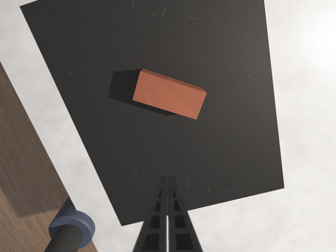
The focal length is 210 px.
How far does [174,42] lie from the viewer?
0.324 meters

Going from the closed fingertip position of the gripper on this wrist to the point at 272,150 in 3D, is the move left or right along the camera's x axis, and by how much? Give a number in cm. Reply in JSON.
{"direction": "right", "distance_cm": 19.6}

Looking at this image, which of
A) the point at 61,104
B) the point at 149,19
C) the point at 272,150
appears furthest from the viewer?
the point at 272,150

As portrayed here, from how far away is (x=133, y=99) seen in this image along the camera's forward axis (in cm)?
31.1

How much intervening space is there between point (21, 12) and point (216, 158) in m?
0.394

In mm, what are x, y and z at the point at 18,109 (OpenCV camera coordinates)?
(-761, -82, 1061)

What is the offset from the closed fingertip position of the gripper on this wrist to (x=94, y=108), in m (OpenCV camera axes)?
(-0.126, -0.066, 0.227)

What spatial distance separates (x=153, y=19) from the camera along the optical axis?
31.2 centimetres

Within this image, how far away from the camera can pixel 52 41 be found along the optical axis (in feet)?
1.054

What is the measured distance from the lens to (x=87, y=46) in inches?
12.77

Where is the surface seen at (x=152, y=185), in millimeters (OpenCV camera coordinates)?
(-32, 118, 413)

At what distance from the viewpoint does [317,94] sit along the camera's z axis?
0.354 meters

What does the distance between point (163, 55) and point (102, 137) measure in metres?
0.180

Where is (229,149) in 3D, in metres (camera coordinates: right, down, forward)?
(0.113, 0.044, 0.388)

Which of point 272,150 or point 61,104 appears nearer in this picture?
point 61,104

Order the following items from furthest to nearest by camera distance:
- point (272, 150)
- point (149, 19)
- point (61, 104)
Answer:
point (272, 150) > point (61, 104) > point (149, 19)

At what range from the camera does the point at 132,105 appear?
14.05 inches

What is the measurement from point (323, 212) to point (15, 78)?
642 mm

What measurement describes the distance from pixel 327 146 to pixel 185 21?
0.341 metres

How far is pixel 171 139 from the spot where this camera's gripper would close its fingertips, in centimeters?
24.9

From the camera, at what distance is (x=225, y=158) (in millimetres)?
394

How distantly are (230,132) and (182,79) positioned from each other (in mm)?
129

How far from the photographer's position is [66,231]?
40.1 centimetres

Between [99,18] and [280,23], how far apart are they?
0.273 meters

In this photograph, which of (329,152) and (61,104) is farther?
(329,152)
